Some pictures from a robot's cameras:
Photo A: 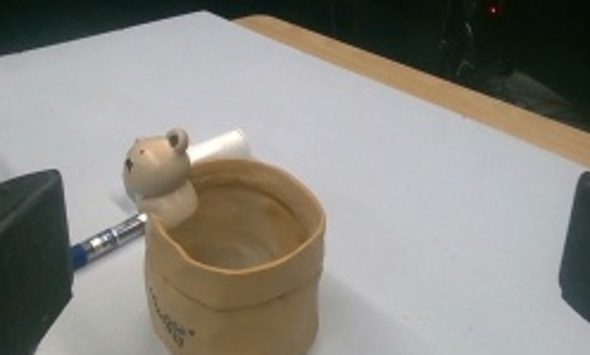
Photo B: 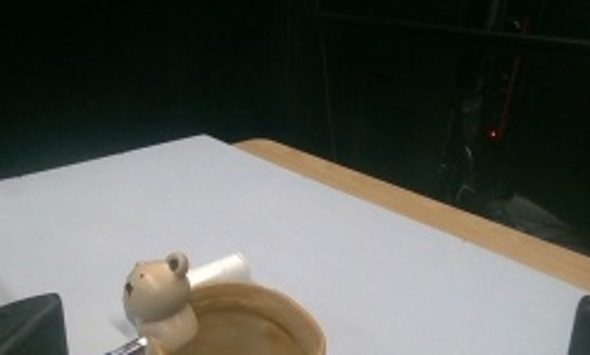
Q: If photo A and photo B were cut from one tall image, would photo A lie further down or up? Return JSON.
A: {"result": "down"}
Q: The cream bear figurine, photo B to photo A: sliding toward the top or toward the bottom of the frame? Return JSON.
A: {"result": "toward the top"}
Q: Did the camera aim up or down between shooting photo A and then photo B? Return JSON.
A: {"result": "up"}
